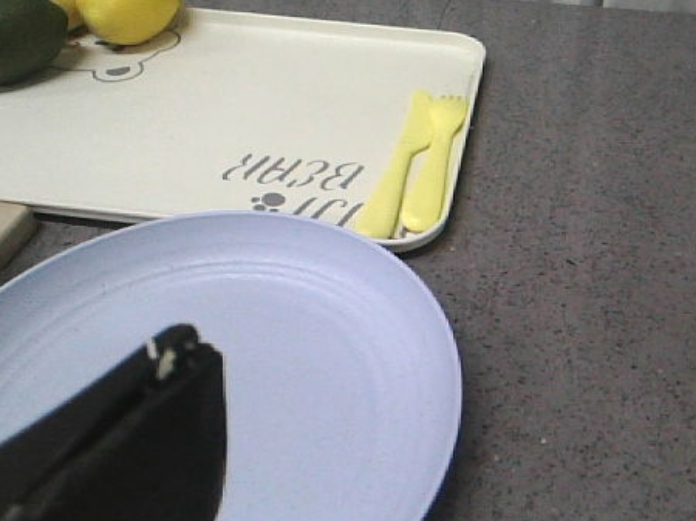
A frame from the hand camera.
Depth estimate for the plate at (336, 340), please. [m] A rough figure will do. Tell me briefly. Answer: The depth is 0.36 m.
Work out how far left or right the plate at (336, 340) is from the claw. [m] A rough figure will do. Tell me briefly. Answer: My estimate is 0.06 m to the left.
